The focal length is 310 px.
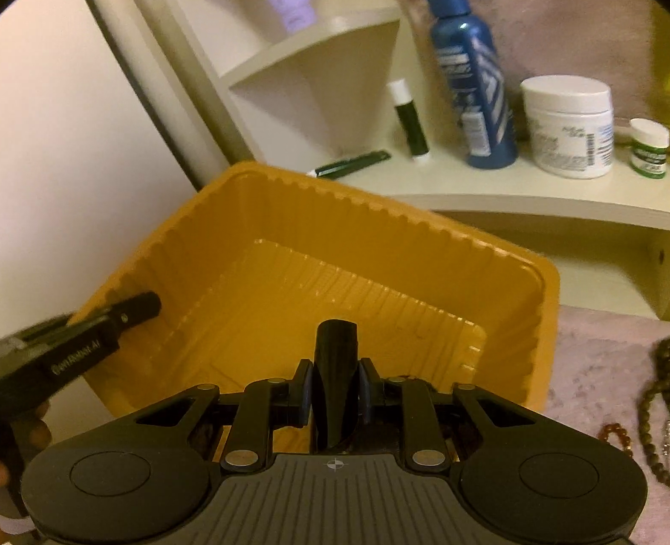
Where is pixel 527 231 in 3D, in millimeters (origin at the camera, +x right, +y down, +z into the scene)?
(199, -44, 285)

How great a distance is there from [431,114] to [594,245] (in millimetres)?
204

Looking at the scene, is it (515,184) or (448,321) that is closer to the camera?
(515,184)

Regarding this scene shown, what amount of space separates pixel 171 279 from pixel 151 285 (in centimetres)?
2.0

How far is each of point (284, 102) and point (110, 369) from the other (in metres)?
0.268

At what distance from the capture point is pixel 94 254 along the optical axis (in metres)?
0.345

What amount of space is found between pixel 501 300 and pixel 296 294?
0.541 feet

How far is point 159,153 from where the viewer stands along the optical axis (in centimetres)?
39.7

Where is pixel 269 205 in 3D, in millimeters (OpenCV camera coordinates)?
(-59, -60, 279)

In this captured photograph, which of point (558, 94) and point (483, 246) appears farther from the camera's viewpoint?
point (483, 246)

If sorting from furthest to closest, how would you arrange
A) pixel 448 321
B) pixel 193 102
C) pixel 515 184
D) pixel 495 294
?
pixel 193 102 > pixel 448 321 > pixel 495 294 > pixel 515 184

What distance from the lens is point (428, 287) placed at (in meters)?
0.244

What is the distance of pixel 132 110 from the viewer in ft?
1.155

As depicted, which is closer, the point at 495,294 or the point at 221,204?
the point at 495,294

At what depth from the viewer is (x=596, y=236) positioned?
0.234m

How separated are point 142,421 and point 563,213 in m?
0.229

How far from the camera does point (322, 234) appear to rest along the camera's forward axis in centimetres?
27.0

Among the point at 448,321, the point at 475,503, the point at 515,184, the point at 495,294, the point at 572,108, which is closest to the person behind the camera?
the point at 475,503

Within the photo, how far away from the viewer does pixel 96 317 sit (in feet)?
0.520

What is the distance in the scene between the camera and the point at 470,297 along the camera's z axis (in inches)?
8.91

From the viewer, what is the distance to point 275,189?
267 mm

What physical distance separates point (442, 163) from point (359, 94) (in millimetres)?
110

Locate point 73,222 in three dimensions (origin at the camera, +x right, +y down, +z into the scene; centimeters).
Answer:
(-34.9, -7.2, 31.7)
